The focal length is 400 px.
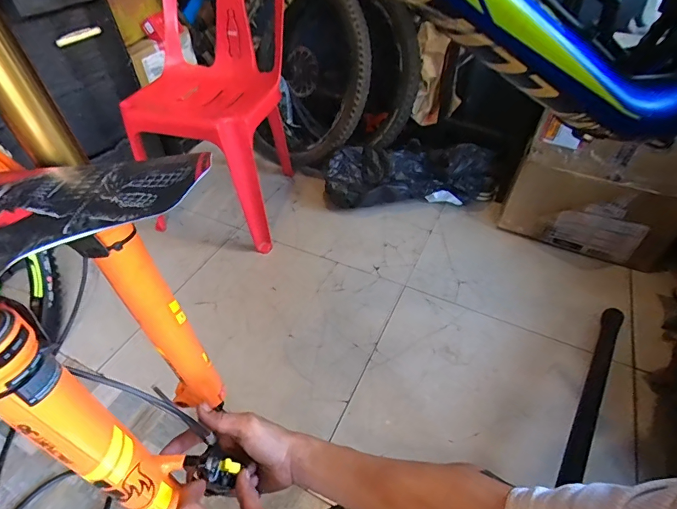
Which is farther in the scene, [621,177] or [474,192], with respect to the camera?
[474,192]

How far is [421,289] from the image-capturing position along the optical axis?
1.187m

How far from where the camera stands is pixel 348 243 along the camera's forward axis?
4.283ft

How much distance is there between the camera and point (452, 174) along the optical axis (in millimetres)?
1364

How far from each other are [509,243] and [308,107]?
98.2 centimetres

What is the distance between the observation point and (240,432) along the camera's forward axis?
456mm

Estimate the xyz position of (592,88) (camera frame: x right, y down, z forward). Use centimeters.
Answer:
(19.2, -12.6, 30.4)

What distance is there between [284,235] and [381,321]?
44.4 centimetres

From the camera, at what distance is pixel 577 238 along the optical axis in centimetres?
124.6

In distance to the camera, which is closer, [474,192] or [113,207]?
[113,207]

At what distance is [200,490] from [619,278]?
1270 mm

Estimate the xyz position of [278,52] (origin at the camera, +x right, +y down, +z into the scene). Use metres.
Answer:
(-0.177, -0.595, 1.190)

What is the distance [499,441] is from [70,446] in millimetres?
835

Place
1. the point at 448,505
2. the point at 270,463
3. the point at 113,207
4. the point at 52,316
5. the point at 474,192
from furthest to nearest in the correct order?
the point at 474,192, the point at 52,316, the point at 270,463, the point at 448,505, the point at 113,207

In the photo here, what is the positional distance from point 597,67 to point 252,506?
1.625ft

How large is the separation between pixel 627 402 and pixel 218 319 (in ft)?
3.361

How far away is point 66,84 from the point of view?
117.3cm

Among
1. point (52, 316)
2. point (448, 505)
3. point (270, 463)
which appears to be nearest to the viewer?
point (448, 505)

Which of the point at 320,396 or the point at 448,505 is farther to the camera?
the point at 320,396

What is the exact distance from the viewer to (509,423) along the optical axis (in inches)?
35.64

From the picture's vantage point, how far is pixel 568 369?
1.004 metres

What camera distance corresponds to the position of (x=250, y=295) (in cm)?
118.4

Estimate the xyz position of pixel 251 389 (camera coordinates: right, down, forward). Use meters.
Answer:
(-0.204, 0.317, 0.947)
